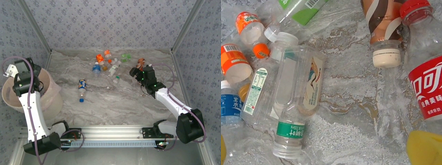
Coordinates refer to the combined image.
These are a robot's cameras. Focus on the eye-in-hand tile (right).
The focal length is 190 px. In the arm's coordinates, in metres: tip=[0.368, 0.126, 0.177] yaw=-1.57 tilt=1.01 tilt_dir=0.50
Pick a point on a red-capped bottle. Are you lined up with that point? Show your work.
Red-capped bottle: pixel (434, 76)
Going straight down, the gripper lands at: (402, 143)
Gap right in the image ~ 0.052 m
Gap up in the image ~ 0.050 m
Image right, in the arm's axes = (cos(yaw), sin(yaw)) = (cos(-1.57), sin(-1.57)) = (0.001, -1.000)
Image up, in the arm's axes = (-sin(yaw), cos(yaw)) = (1.000, 0.001)
Move = gap right * image right + gap up * image up = 0.052 * (0.001, -1.000) + 0.050 * (1.000, 0.001) = (0.050, -0.052) m
Goal = tip + move = (0.368, 0.126) + (0.050, -0.052) = (0.418, 0.074) m
Distance to move = sqrt(0.050**2 + (-0.052)**2) = 0.072 m
Lined up (within 0.02 m)? 0.072 >= 0.02, so no
